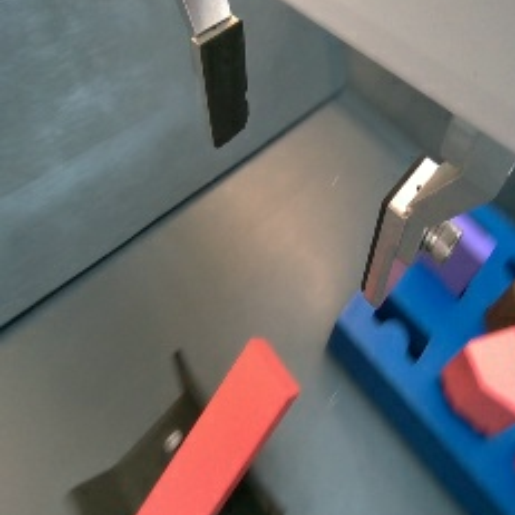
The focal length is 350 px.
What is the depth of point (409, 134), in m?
0.519
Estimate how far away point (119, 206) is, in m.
0.381
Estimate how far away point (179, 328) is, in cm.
35.7
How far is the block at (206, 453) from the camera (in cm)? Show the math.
Actual size ≈ 4.5 cm
Edge pixels: (185, 439), (241, 476)
Size in the image = √((241 − 185)² + (476 − 439)²) = 67 px
Distance from the camera = focal length × actual size / size in the image = 350 × 4.5 / 67 = 23.5 cm
